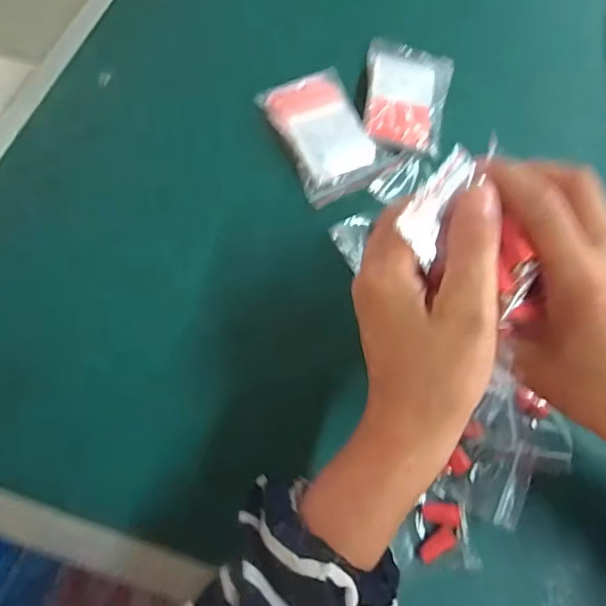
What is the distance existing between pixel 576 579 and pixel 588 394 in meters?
0.164

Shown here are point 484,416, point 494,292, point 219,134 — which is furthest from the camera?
point 219,134

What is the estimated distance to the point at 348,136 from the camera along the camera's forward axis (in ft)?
1.226

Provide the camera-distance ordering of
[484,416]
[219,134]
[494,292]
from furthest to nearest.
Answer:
[219,134]
[484,416]
[494,292]

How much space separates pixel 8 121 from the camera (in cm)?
39.9

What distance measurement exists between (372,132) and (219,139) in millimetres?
127

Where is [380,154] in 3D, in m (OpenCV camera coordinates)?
(0.062, -0.119, 0.369)

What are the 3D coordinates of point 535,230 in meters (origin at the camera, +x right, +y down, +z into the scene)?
(0.101, -0.032, 0.199)

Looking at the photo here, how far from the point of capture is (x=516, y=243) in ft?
0.664

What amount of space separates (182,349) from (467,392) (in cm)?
21.8

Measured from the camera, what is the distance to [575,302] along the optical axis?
0.198 metres

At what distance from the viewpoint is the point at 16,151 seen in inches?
15.22

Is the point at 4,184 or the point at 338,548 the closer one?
the point at 338,548

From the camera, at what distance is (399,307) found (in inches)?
7.92

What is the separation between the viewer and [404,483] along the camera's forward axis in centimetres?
20.4

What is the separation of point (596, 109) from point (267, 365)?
1.224ft

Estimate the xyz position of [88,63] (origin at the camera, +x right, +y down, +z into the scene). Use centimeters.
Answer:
(-19.3, -21.6, 41.9)

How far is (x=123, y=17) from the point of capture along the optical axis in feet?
1.424

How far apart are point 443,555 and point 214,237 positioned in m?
0.263

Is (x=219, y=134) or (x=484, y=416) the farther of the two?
(x=219, y=134)

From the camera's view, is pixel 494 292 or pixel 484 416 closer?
pixel 494 292

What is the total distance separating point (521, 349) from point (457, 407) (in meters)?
0.048

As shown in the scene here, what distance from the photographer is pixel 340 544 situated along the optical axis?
202mm
